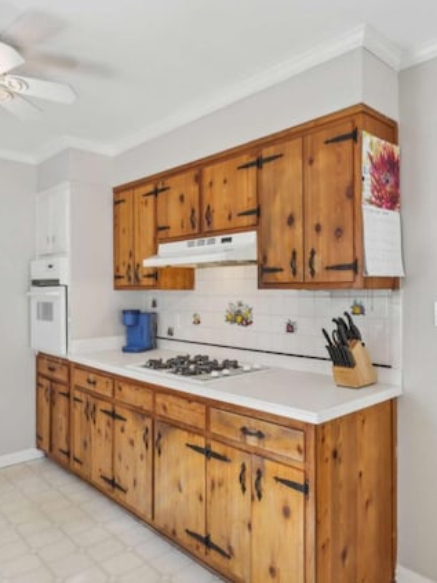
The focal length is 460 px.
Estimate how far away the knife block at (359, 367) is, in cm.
213.7
